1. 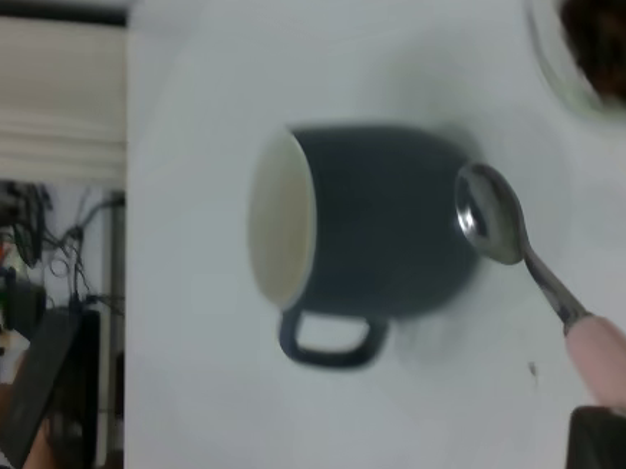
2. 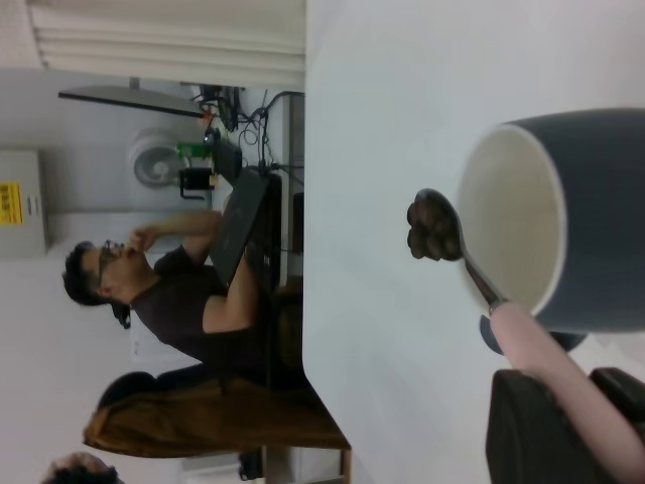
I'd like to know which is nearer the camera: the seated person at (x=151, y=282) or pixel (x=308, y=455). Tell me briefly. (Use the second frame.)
Looks like the seated person at (x=151, y=282).
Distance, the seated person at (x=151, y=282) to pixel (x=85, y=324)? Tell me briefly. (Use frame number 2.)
Somewhere around 1.126 m.
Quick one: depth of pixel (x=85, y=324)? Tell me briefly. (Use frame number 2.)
Pixel (x=85, y=324) sits about 3.038 m away.
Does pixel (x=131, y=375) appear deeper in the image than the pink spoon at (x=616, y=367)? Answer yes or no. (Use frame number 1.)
Yes
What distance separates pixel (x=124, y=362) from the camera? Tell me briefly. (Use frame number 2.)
Approximately 3.117 m.
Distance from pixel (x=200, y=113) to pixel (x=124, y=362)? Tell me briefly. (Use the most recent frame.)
I'd say 1.826 m.
